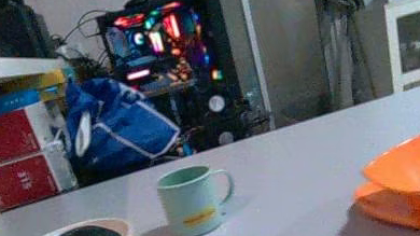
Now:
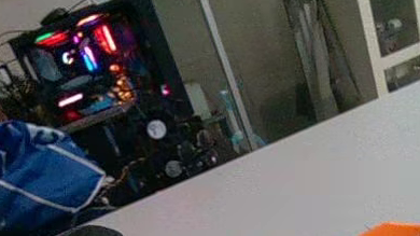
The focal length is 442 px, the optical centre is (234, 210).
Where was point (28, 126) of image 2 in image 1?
[120, 85]
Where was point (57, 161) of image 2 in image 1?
[143, 115]
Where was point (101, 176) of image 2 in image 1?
[176, 131]
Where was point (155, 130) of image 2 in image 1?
[215, 104]
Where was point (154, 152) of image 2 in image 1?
[212, 122]
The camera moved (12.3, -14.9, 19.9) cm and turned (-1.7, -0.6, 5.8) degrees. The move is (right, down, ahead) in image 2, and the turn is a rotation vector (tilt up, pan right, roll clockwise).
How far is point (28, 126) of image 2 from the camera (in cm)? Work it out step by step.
Match in image 1: (120, 85)
Lens distortion: small
Corrected for the turn = (120, 85) rotated by (1.7, 0.6, -5.8) degrees = (111, 83)
Parallax in x = 111 - 28 = 83 px
Pixels from centre = 111 - 234 = -123 px
Depth = (focal length * move right - pixels from centre * move ahead) / parallax = (442 * 12.3 - (-123) * 19.9) / 83 = (5436.6 - (-2447.7)) / 83 = 7884.3 / 83 = 95.0 cm
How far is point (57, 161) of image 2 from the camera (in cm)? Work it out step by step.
Match in image 1: (143, 115)
Lens distortion: small
Corrected for the turn = (143, 115) rotated by (1.7, 0.6, -5.8) degrees = (137, 111)
Parallax in x = 137 - 57 = 80 px
Pixels from centre = 137 - 234 = -97 px
Depth = (focal length * move right - pixels from centre * move ahead) / parallax = (442 * 12.3 - (-97) * 19.9) / 80 = (5436.6 - (-1930.3)) / 80 = 7366.9 / 80 = 92.1 cm
